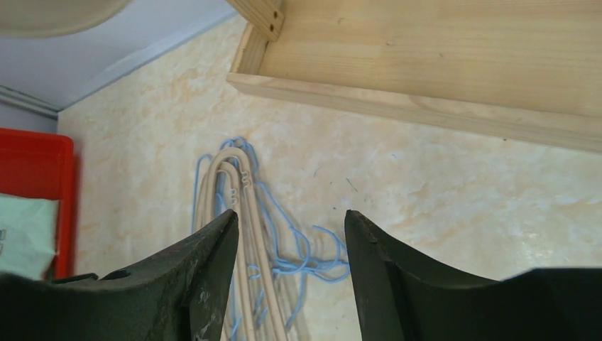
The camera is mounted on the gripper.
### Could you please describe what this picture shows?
A dark two-fingered gripper is held above a pale mottled surface, with curved beige rods and tangled blue cord below it and a wooden tray-like object nearby.

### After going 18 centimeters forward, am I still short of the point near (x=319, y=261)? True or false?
false

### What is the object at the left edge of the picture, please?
A red container

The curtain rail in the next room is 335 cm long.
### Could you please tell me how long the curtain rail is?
The curtain rail is 335 cm long.

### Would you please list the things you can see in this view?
Gripper fingers, curved beige rods, blue cord, wooden tray, red container, pale cloth-like item

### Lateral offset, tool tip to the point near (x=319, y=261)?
right 2.9 centimeters

